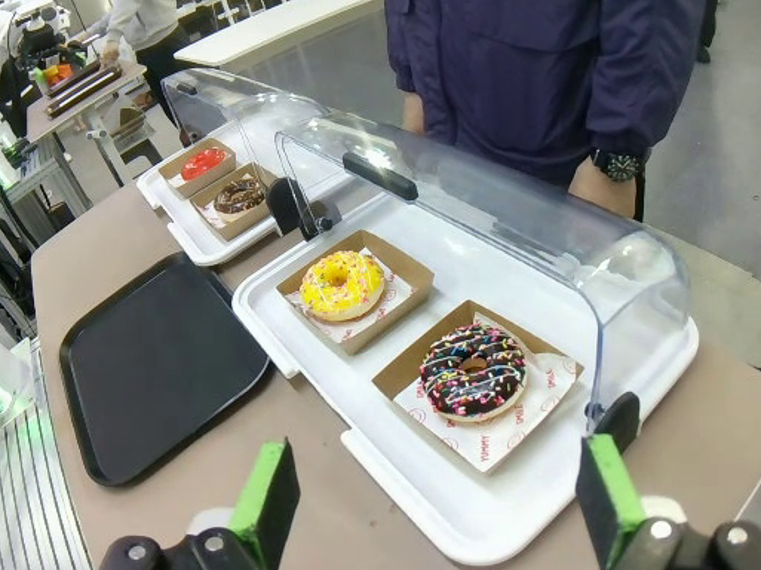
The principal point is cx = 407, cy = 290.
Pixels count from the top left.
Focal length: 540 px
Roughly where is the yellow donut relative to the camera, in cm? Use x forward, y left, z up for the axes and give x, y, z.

(56.5, 6.8, 0.1)

